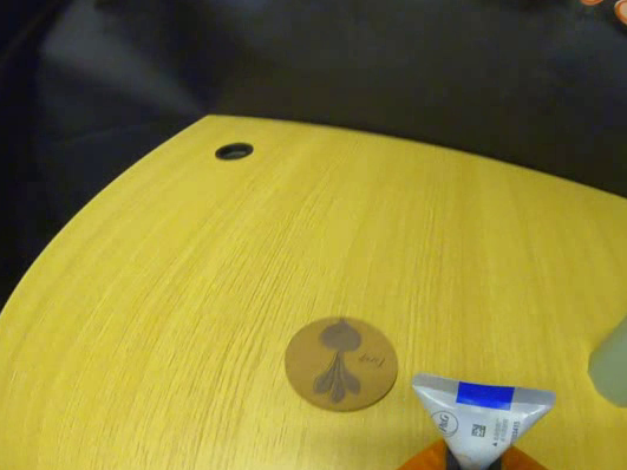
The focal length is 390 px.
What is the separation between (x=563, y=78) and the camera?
16.40 inches

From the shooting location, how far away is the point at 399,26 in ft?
1.497

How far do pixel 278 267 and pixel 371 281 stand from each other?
0.086 meters

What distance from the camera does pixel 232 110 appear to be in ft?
2.033

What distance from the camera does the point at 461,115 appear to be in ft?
1.685

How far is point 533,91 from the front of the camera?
0.448m

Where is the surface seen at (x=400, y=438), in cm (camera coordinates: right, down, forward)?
(4.6, 14.8, 20.8)

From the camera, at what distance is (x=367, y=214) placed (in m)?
0.411

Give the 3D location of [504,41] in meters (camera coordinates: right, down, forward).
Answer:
(0.220, -0.319, 0.419)

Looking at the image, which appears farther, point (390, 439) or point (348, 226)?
point (348, 226)

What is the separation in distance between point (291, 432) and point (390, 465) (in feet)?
0.226

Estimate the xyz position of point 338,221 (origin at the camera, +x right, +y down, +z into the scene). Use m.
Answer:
(0.026, -0.016, 0.399)

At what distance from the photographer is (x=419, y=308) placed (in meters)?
0.300

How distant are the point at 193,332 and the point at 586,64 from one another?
1.944 ft

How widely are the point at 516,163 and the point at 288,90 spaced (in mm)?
390

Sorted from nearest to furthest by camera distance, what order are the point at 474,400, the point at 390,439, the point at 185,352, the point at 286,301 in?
the point at 474,400 → the point at 390,439 → the point at 185,352 → the point at 286,301

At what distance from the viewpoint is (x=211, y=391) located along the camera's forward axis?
0.246 metres

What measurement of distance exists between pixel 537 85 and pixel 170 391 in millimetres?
587

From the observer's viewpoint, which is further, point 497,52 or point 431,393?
point 497,52

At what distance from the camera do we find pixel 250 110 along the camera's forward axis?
0.610 m

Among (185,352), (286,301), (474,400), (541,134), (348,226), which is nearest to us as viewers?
(474,400)

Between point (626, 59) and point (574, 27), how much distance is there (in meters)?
0.096

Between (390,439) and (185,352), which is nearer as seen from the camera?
(390,439)
